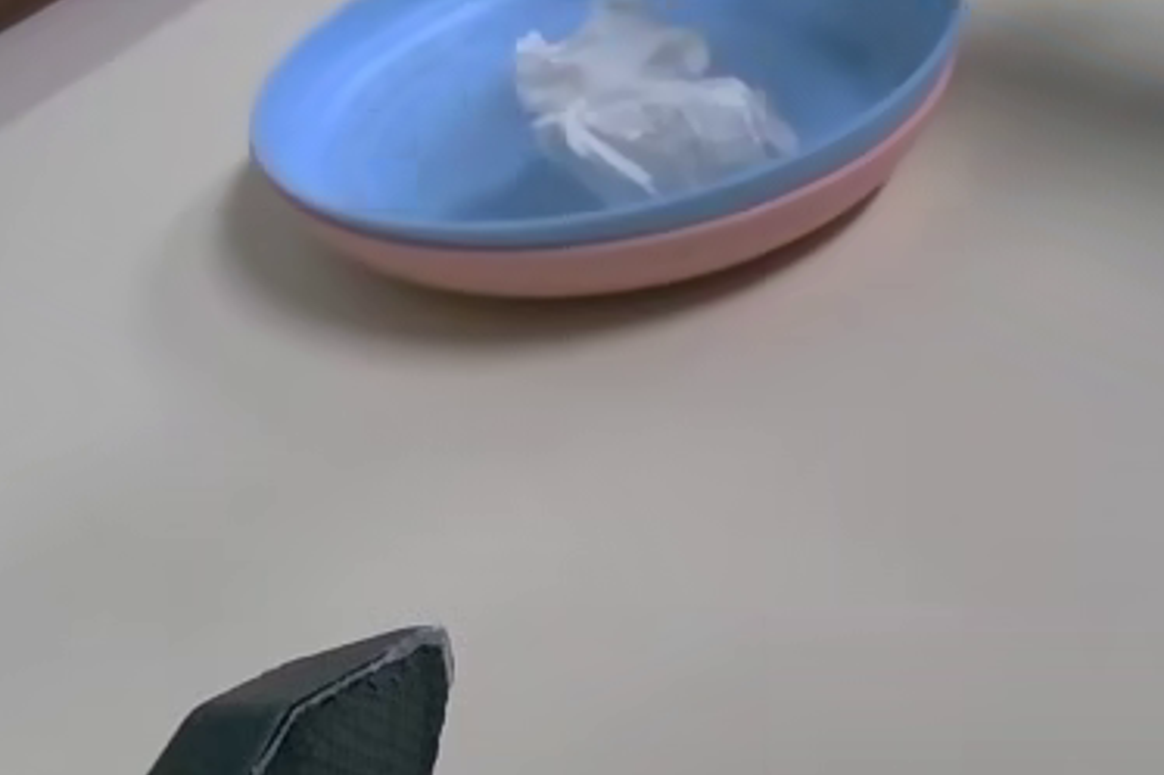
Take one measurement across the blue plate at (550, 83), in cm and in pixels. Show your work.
Actual span ≈ 19.1 cm
Edges: (253, 136), (958, 12)
Span in pixels = √((958 - 253)² + (136 - 12)²) = 716 px
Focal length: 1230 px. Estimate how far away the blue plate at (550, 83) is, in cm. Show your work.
Depth = focal length · actual span / span in pixels = 1230 · 19.1 / 716 = 32.8 cm
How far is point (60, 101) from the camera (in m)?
0.436
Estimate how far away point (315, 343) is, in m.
0.304
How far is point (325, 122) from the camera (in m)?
0.351
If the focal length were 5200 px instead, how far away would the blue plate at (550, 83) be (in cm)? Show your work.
Depth = focal length · actual span / span in pixels = 5200 · 19.1 / 716 = 138.7 cm
